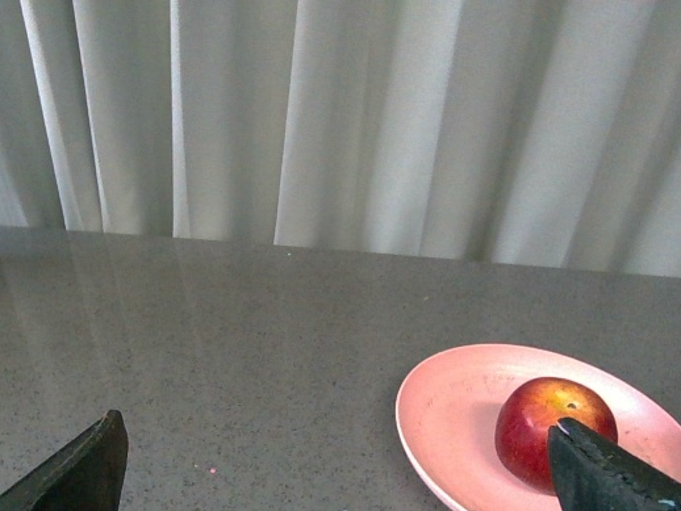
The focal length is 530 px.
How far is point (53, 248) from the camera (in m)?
0.769
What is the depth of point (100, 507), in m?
0.089
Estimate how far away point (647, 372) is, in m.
0.512
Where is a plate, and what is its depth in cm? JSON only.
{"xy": [450, 399], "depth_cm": 47.0}
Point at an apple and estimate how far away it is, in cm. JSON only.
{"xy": [540, 401], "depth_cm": 37.0}
